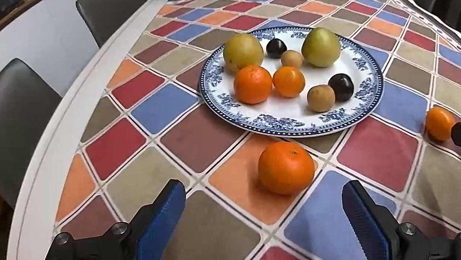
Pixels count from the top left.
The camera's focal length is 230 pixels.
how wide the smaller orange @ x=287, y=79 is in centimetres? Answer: 3.3
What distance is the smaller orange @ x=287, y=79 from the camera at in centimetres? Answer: 22.3
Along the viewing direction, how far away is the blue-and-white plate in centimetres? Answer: 21.3
